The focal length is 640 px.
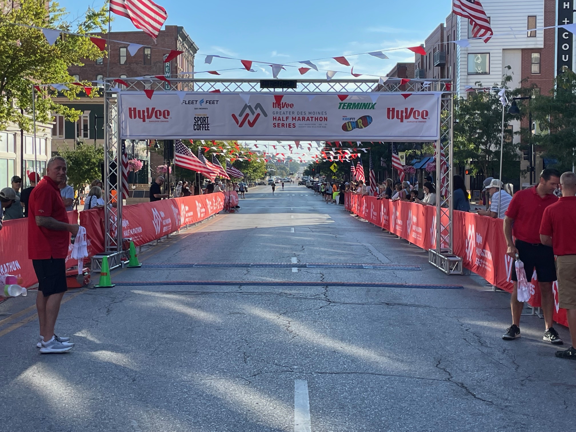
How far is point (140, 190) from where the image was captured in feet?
202

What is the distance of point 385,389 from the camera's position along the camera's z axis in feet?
17.4

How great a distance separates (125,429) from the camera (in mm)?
4375

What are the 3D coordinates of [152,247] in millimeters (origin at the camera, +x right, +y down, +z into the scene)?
(-3637, 856, 17125)

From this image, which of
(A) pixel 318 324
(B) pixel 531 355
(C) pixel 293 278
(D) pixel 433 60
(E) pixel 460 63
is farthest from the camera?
(D) pixel 433 60

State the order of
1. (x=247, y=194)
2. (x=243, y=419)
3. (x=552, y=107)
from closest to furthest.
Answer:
(x=243, y=419), (x=552, y=107), (x=247, y=194)

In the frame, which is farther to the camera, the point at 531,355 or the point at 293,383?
the point at 531,355

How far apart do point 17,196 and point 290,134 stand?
229 inches

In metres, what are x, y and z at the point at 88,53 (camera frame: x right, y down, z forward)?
(-7.22, -5.89, 23.00)

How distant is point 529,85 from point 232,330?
52690 mm

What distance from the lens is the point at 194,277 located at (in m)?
11.6

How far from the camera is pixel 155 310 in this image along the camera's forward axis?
28.1 feet

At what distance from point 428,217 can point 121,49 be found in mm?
67642

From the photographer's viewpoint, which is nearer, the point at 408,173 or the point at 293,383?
the point at 293,383

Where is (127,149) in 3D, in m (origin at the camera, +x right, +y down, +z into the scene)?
(-15.56, -6.44, 61.78)

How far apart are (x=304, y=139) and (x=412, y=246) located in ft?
17.4

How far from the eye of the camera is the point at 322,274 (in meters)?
11.9

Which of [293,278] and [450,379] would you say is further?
[293,278]

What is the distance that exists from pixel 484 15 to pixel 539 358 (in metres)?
9.71

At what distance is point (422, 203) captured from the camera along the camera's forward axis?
17.0 metres

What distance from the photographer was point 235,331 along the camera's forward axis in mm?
7352

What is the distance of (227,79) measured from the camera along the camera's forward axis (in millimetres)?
14023

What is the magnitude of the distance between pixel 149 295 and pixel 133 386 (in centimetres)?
450
